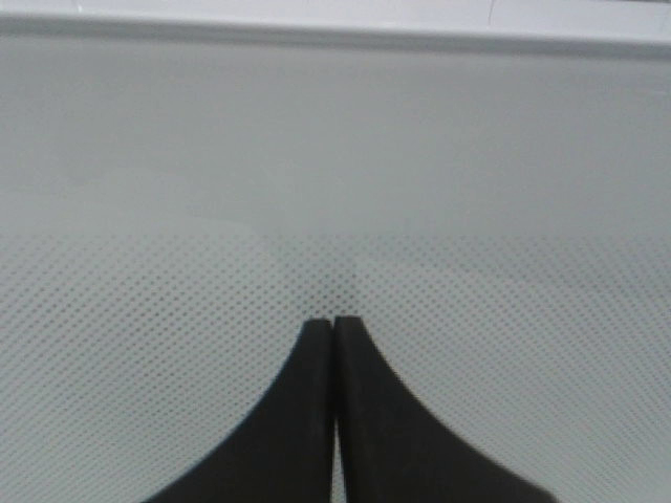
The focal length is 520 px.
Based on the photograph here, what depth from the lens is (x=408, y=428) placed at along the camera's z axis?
75 millimetres

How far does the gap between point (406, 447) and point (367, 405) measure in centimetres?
1.3

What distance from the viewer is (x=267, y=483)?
0.06 meters

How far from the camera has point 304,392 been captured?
0.09 metres

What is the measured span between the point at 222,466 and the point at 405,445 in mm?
24

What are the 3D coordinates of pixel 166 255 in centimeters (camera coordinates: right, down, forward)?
(-4.7, 0.7, 14.6)

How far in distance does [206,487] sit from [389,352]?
97mm

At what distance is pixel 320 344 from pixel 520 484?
0.163 feet

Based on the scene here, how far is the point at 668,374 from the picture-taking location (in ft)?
0.52

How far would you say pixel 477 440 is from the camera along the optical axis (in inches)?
6.44

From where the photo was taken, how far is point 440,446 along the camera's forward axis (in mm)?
69

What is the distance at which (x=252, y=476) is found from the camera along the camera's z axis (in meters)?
0.06

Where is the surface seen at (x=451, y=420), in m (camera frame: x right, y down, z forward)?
(0.036, 0.059, 0.161)

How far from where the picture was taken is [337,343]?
10.3cm

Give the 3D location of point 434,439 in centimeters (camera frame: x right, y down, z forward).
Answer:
(1.4, 2.9, 7.1)

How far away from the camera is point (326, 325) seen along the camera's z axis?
113 mm
